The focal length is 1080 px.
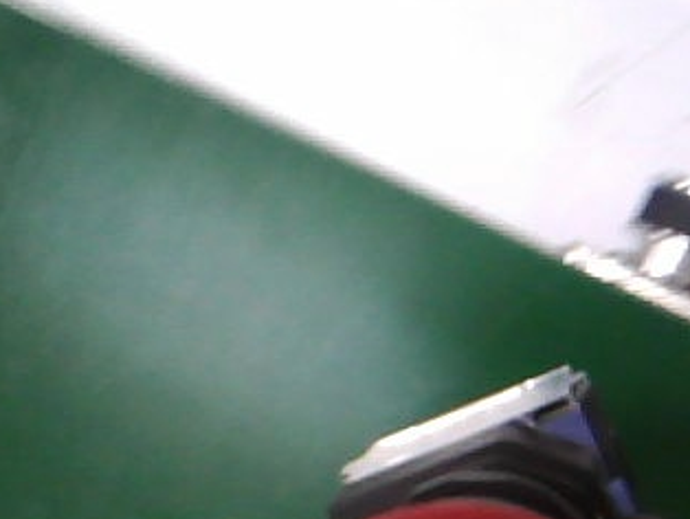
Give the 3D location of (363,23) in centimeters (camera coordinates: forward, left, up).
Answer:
(29.1, -0.5, 6.2)

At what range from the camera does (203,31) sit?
0.973 feet

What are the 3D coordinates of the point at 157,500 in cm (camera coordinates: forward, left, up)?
(22.3, 3.8, -4.9)

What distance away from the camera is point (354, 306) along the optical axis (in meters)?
0.218

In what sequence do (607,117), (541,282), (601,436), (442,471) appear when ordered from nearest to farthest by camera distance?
(442,471), (601,436), (541,282), (607,117)

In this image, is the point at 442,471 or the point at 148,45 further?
the point at 148,45

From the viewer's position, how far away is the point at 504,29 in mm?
285

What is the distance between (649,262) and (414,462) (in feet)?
0.458

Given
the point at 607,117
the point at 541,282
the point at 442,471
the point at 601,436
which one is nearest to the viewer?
the point at 442,471

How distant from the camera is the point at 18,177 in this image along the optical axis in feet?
0.750

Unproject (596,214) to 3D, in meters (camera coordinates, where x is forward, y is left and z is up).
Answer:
(0.280, -0.066, 0.012)

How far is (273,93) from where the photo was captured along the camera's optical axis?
294mm

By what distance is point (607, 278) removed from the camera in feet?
0.689

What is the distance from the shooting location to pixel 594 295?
210 mm

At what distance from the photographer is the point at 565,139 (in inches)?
11.09

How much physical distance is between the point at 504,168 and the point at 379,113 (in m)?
0.036

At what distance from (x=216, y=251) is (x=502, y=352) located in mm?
61

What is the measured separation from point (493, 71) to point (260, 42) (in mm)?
62

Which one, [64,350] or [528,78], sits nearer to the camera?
[64,350]

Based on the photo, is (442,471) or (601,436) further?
(601,436)

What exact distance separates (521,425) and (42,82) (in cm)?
14.6

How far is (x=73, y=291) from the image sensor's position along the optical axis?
0.226 metres

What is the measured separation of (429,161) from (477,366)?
87 mm
